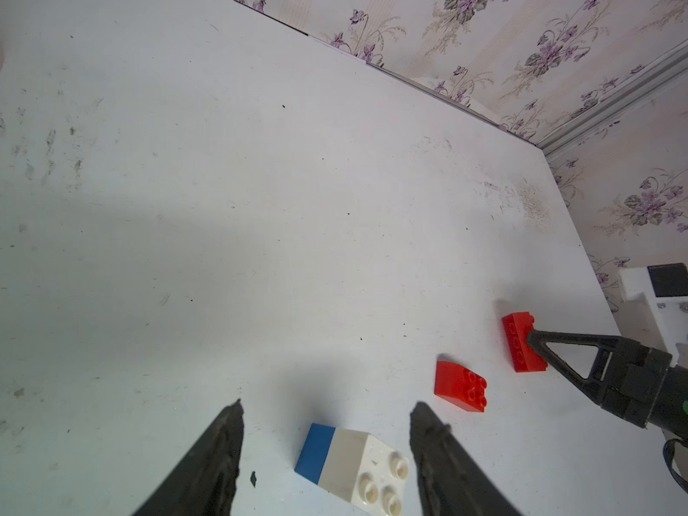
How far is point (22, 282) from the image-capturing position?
16.4 cm

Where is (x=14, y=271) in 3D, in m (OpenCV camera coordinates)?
(-0.201, 0.008, 0.164)

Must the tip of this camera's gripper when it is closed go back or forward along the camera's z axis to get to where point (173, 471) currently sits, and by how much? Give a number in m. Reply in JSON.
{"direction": "back", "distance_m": 0.031}

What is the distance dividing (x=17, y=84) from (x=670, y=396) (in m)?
0.579

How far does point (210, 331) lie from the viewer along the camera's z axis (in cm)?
20.9

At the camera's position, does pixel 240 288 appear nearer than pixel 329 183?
Yes

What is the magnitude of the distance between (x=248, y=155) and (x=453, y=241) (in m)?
0.281

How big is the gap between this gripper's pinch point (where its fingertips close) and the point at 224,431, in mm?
33

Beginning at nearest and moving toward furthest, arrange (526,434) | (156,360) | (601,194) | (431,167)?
(156,360), (526,434), (431,167), (601,194)

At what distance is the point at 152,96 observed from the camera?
248mm

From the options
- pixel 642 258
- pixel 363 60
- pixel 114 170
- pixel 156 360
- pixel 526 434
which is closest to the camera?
pixel 156 360

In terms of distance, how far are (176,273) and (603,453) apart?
562mm

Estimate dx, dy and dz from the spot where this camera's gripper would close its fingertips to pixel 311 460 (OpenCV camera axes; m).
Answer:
(-0.018, 0.080, 0.103)

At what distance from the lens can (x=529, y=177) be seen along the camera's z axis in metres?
0.613

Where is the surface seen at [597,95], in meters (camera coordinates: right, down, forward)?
(0.540, -0.326, 0.647)

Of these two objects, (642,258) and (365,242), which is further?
(642,258)

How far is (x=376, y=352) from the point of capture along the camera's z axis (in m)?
0.278

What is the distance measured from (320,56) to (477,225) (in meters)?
0.323

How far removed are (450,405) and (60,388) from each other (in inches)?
12.40

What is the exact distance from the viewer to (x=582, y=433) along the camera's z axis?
15.80 inches

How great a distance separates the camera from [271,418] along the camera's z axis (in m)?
0.211

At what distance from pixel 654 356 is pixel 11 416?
48.5 centimetres

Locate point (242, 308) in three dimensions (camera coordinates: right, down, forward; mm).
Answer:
(-82, 37, 227)

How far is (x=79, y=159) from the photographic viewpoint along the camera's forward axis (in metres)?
0.202

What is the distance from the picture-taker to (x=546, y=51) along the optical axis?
548 millimetres

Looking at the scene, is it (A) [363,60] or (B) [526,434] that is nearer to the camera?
(B) [526,434]

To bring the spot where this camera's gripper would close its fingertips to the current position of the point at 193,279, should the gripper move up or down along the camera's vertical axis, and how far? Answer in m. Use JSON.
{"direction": "up", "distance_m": 0.034}
